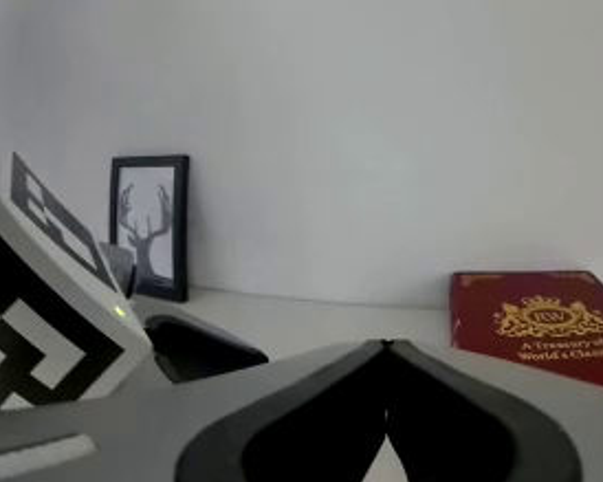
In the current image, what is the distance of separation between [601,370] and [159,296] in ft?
1.729

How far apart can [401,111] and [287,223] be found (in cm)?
20.3

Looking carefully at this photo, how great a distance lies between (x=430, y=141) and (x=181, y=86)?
352mm

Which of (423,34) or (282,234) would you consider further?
(282,234)

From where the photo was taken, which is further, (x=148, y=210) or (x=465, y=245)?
(x=148, y=210)

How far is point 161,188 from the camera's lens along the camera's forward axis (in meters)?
0.485

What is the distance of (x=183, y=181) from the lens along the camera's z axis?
0.470 m

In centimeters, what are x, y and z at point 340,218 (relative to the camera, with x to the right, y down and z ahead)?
(4.7, -2.7, 41.0)

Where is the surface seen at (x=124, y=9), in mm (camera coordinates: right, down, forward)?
(-306, -349, 448)

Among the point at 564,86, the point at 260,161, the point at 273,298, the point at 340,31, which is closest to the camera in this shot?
the point at 564,86

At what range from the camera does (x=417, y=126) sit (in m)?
0.342

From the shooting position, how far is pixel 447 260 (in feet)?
1.224

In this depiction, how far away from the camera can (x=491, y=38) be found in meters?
0.279

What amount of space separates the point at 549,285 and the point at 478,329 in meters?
0.122

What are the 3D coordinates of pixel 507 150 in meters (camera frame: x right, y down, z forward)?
(0.225, -0.096, 0.311)

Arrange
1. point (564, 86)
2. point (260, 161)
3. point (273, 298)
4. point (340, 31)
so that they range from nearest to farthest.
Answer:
point (564, 86) < point (340, 31) < point (260, 161) < point (273, 298)

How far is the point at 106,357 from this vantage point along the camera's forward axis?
0.098 metres

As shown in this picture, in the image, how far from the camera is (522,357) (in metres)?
0.214

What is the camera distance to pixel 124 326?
98 millimetres

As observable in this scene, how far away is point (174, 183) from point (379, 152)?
291 millimetres

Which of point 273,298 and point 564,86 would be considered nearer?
point 564,86

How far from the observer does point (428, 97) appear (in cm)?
32.8

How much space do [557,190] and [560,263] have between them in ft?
0.297
